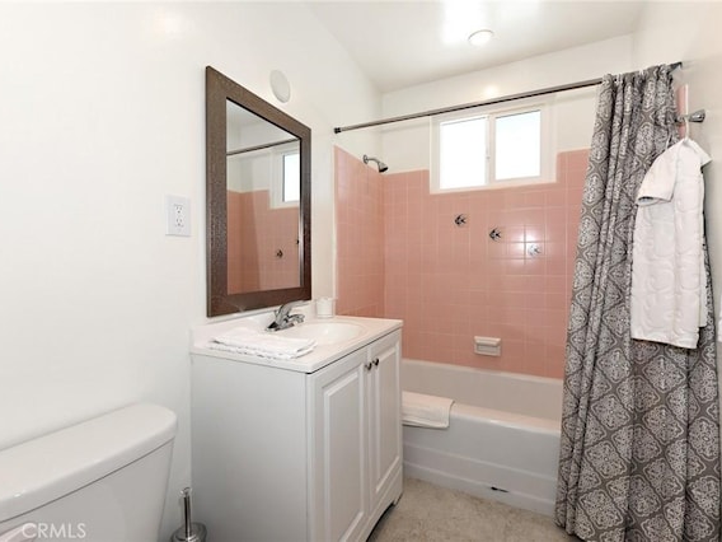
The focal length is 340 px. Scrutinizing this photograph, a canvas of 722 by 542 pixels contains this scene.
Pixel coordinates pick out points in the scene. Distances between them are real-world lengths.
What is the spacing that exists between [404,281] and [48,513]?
2.33 meters

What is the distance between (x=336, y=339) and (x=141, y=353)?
0.81m

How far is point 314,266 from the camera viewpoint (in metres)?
1.89

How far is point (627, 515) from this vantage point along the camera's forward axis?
1288mm

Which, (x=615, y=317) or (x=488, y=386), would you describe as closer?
(x=615, y=317)

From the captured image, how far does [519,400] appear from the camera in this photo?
232 cm

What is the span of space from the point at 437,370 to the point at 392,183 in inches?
60.2

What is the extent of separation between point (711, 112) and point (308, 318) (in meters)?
1.81

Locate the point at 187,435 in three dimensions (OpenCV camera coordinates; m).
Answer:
(-0.60, 0.57, 1.19)

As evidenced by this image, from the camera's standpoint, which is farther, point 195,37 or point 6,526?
point 195,37

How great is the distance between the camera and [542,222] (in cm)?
227

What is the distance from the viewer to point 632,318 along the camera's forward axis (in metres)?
1.27

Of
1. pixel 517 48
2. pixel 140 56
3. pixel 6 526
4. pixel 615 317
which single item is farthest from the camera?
pixel 517 48

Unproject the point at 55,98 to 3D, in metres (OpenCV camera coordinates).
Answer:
(-0.75, -0.42, 0.85)

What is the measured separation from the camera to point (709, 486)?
1.10m

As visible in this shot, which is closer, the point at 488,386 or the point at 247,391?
the point at 247,391

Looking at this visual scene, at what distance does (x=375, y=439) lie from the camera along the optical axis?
1.39 m

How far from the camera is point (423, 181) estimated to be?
8.67 ft

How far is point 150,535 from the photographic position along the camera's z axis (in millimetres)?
845

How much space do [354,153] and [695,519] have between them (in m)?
2.37

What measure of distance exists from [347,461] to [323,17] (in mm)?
2222

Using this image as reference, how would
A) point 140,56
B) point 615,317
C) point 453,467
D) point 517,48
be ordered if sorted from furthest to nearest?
point 517,48, point 453,467, point 615,317, point 140,56

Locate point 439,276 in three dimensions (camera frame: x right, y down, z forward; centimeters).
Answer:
(62, 5, 262)
